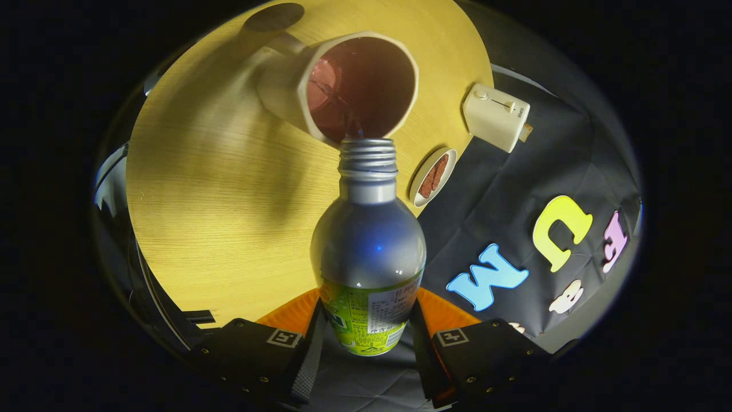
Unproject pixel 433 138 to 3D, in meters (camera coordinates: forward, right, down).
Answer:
(0.420, 0.158, -0.216)

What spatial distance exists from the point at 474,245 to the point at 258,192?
0.79 meters

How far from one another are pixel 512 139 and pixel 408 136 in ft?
1.03

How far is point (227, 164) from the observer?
0.17m

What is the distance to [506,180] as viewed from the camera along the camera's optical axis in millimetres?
621

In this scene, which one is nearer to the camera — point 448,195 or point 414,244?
point 414,244

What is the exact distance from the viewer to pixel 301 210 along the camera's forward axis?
1.001ft

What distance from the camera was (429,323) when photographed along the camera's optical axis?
3.47 inches

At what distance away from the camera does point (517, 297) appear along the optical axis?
58.2 centimetres

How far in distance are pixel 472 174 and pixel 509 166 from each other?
0.593 ft

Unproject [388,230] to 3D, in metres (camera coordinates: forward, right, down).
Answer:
(0.080, 0.008, 0.009)

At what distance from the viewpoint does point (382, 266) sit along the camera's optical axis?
7.8cm

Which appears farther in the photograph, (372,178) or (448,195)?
(448,195)

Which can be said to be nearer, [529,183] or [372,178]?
[372,178]

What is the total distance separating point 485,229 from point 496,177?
258mm

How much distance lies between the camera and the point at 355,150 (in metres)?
0.08

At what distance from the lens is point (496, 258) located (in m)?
0.66

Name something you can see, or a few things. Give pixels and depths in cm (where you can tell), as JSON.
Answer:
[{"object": "small cream box-shaped appliance", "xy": [495, 116], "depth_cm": 33.4}, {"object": "bottle", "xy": [368, 252], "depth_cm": 7.7}, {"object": "small white dish", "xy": [433, 177], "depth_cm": 53.2}, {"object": "yellow wood-grain counter", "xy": [200, 189]}, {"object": "dark round coaster", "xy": [274, 17]}, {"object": "cup", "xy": [337, 86]}]
